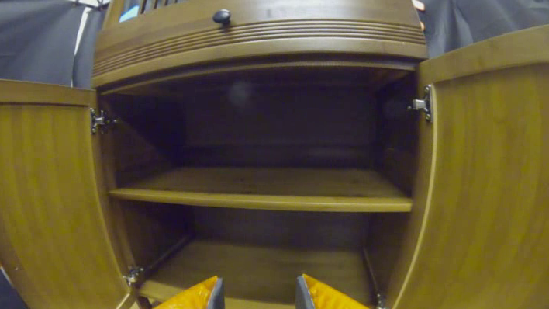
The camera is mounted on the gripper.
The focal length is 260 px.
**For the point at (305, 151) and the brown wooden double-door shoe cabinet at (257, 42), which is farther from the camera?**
the point at (305, 151)

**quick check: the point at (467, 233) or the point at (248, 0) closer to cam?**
the point at (467, 233)

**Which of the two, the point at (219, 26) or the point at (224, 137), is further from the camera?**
the point at (224, 137)

